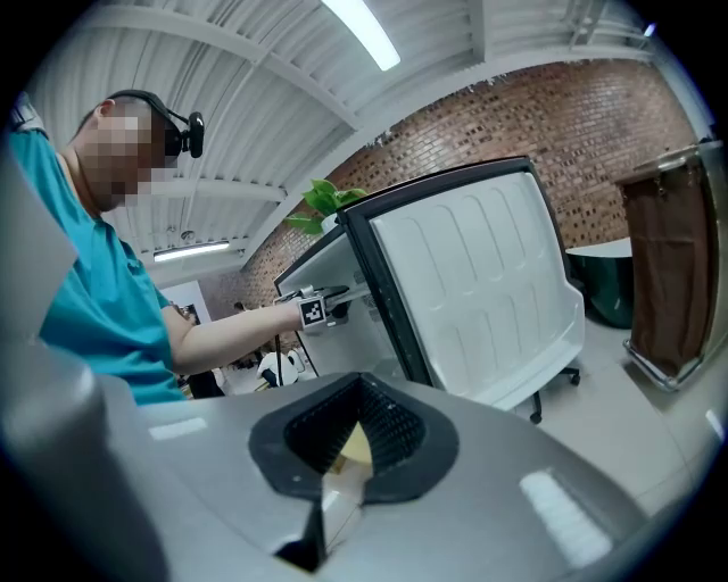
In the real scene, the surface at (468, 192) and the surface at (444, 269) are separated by 12.6 cm, point to point.
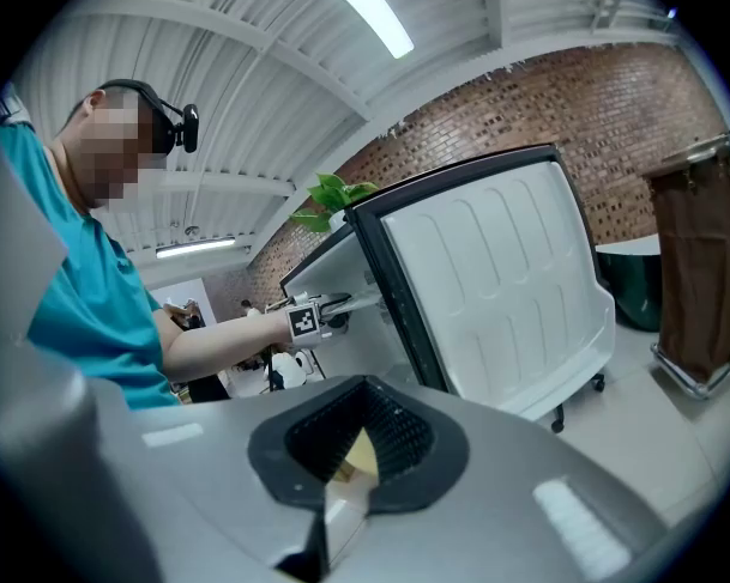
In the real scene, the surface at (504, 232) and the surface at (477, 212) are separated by 4.5 cm, point to point.
